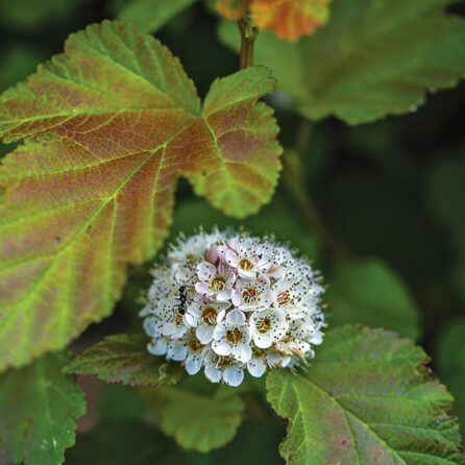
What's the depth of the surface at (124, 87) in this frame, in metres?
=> ~0.24 metres
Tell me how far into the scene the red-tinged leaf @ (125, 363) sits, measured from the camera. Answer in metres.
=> ~0.24 metres
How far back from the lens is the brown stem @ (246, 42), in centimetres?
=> ~23 centimetres
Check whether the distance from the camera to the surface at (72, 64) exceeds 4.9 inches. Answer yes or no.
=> yes
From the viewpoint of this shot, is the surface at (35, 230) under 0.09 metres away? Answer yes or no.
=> no
